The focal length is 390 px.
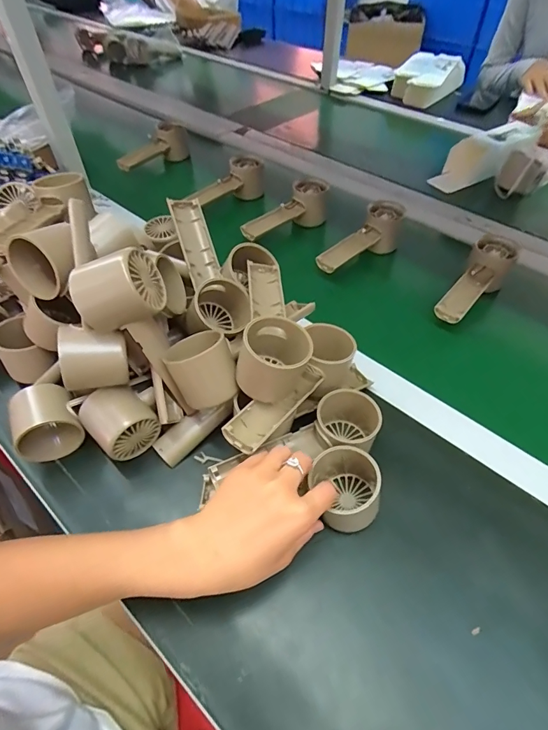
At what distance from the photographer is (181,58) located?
52.89 inches

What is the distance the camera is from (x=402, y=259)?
2.017 ft

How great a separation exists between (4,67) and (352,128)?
1406 millimetres

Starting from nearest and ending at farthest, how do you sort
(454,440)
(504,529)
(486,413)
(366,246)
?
(504,529), (454,440), (366,246), (486,413)

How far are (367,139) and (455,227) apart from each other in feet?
2.04

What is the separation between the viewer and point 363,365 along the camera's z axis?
0.44 m

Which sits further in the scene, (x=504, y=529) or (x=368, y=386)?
(x=368, y=386)

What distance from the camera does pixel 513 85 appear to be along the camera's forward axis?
1.10 meters

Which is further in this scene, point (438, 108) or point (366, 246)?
point (438, 108)

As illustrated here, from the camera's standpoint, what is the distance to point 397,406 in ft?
1.35

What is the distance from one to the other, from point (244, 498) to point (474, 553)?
20.9 cm

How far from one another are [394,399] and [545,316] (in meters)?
0.33

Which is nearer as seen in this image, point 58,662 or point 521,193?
point 58,662

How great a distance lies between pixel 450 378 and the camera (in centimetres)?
67.7

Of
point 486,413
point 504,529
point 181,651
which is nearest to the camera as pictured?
point 181,651

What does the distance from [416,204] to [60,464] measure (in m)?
0.67

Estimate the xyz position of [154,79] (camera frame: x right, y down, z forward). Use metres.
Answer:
(-0.394, -0.944, 1.371)

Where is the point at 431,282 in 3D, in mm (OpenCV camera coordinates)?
(253, -130, 630)

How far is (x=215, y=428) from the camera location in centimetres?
39.5

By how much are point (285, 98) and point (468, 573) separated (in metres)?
1.12

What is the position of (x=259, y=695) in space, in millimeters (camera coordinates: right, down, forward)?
(-10, 238, 270)

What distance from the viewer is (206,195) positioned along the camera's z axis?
26.52 inches

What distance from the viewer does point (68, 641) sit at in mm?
422
